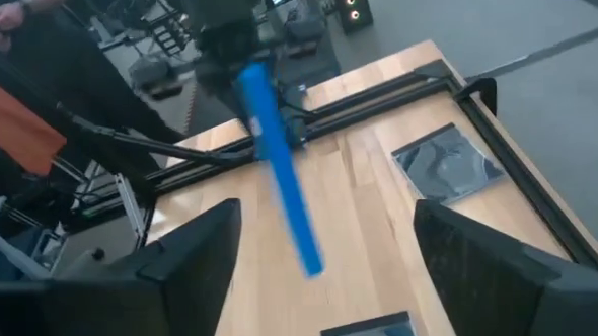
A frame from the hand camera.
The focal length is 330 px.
Question: please estimate depth for the spot at (143, 191)
Answer: roughly 80.0cm

Question: I need the actual distance from the spot at (376, 51) to the spot at (123, 183), not the on-screen one.
Answer: roughly 199.5cm

Question: The spot at (38, 180) is it farther from camera than the spot at (342, 52)? Return a boolean.
Answer: false

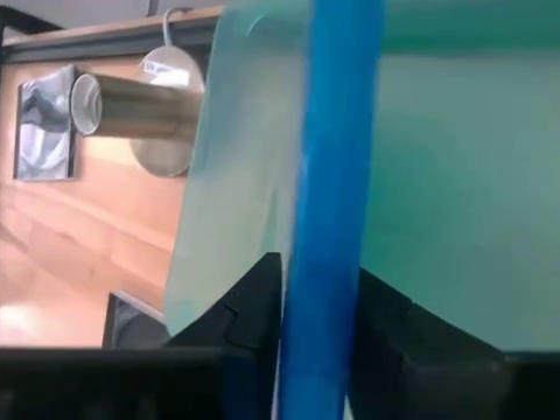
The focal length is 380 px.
Question: please estimate depth for the spot at (380, 326)
Answer: roughly 6.5cm

Question: I need the actual distance from the spot at (348, 371) to the spot at (179, 165), not the on-screen one.
Answer: roughly 23.7cm

Question: The spot at (518, 121) is it farther from camera than the spot at (348, 371)? Return a boolean.
Answer: true

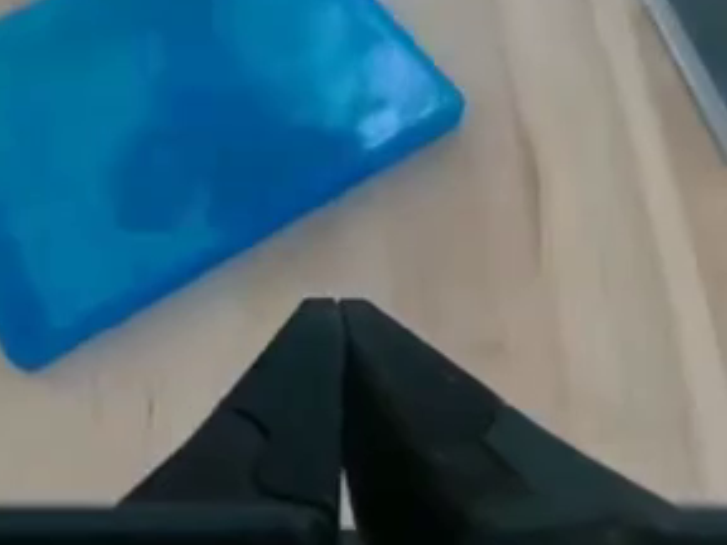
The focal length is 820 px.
Question: please estimate depth for the spot at (639, 354)
Answer: roughly 25.1cm

Question: I need the actual distance from the spot at (468, 193) to the spot at (493, 150), not the on-screen one.
Answer: roughly 1.9cm

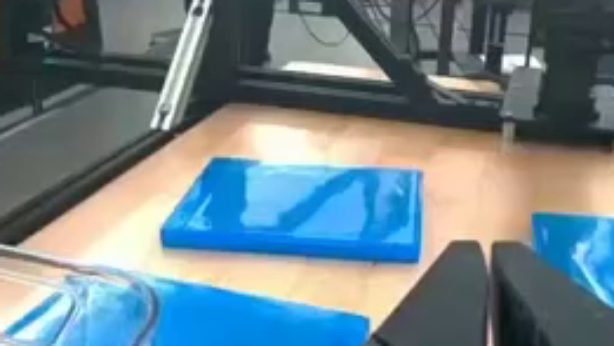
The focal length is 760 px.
Question: please estimate depth for the spot at (118, 85)
Answer: roughly 87.9cm

Question: I need the actual distance from the spot at (274, 198) to the spot at (151, 142), not the on-screen one.
Answer: roughly 17.2cm

